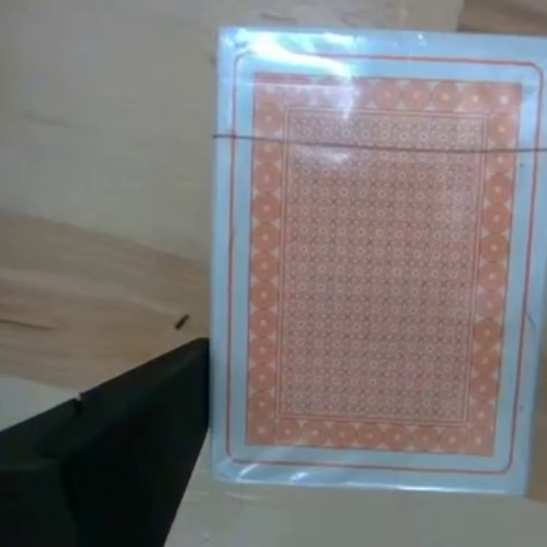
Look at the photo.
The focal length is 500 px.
### I'm teleoperating. How do I nudge the gripper in its own frame to get to the playing card at (383, 260)? Give it in centimetres.
0.3 cm to the left, 2.5 cm up and 0.4 cm back to get there.

